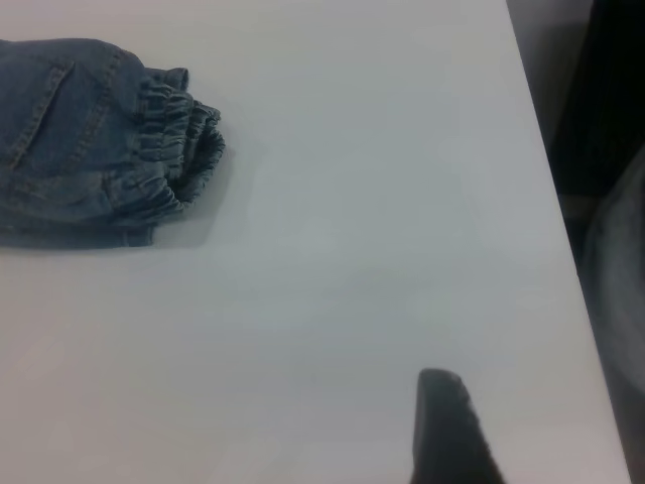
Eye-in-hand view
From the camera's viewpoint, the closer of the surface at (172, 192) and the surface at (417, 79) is the surface at (172, 192).
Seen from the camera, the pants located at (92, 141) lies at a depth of 51.3 centimeters.
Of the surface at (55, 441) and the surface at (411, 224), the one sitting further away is the surface at (411, 224).
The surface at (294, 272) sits 46.7 centimeters from the camera.
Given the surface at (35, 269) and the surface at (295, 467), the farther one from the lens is the surface at (35, 269).
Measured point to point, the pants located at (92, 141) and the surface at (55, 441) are 24.1 centimeters apart.
